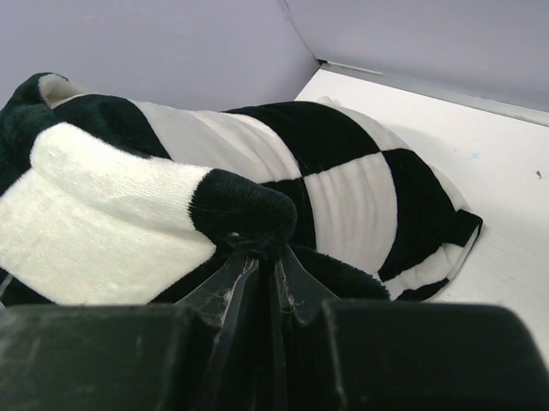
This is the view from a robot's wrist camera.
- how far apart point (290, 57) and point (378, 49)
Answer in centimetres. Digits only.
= 22.1
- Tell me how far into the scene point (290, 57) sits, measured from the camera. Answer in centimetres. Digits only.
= 74.5
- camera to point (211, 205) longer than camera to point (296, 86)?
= No
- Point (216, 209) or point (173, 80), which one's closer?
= point (216, 209)
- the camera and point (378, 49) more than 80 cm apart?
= No
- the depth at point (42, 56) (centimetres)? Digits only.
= 52.8
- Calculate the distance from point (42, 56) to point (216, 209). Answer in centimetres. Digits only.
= 57.7
